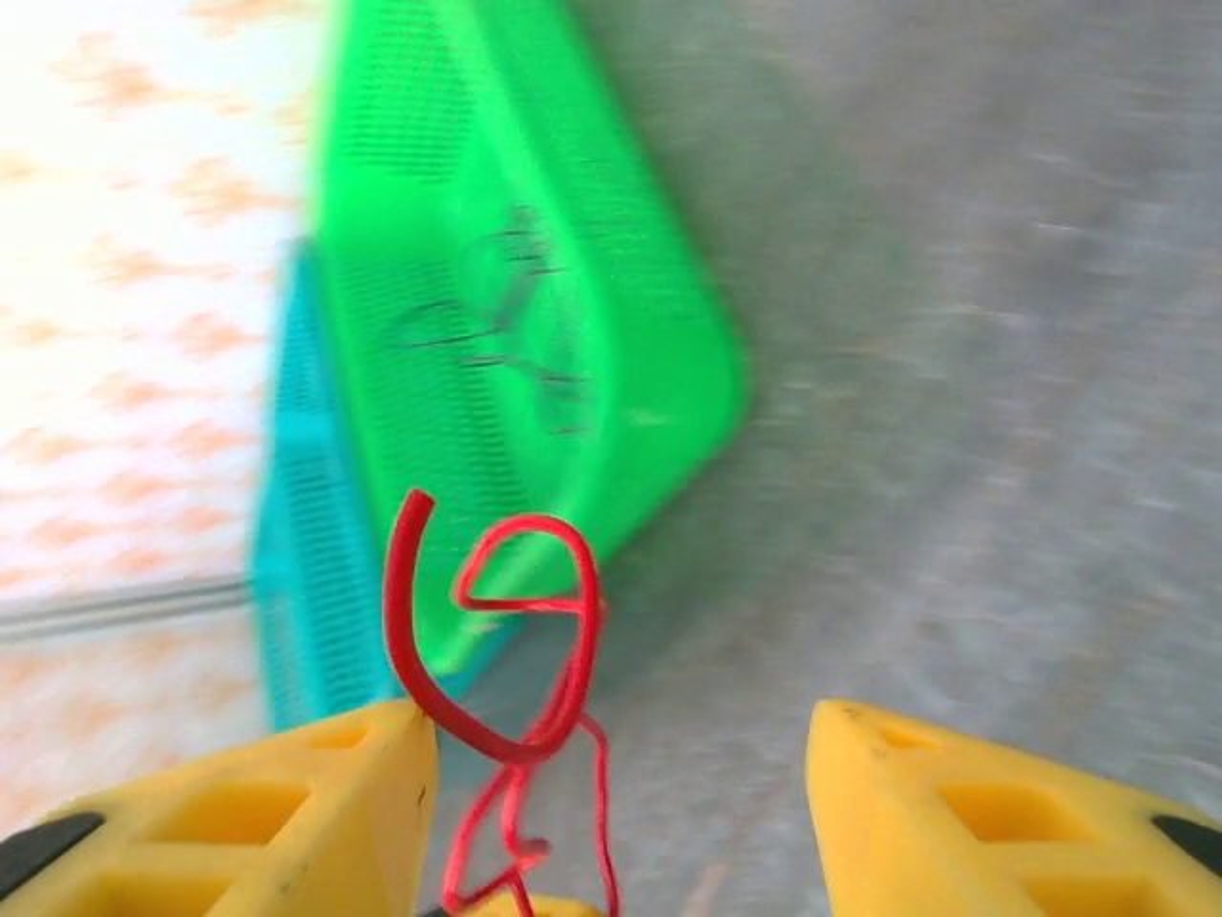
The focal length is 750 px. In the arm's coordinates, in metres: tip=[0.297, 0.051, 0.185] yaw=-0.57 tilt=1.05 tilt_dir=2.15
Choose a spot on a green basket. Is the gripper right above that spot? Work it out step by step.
Green basket: pixel (631, 230)
Going straight down, the gripper lands at: (1204, 559)
Offset right in the image ≈ -0.179 m
Offset up in the image ≈ 0.105 m
Image right, in the arm's axes = (cos(yaw), sin(yaw)) = (cos(-0.57), sin(-0.57)) = (0.842, -0.540)
Image up, in the arm's axes = (-sin(yaw), cos(yaw)) = (0.540, 0.842)
Move = offset right × image right + offset up × image up = -0.179 × (0.842, -0.540) + 0.105 × (0.540, 0.842) = (-0.094, 0.185) m
Target = tip + move = (0.297, 0.051) + (-0.094, 0.185) = (0.203, 0.236) m
Distance to move = √((-0.094)² + 0.185²) = 0.208 m
Lined up (within 0.02 m)? 0.208 ≥ 0.02, so no
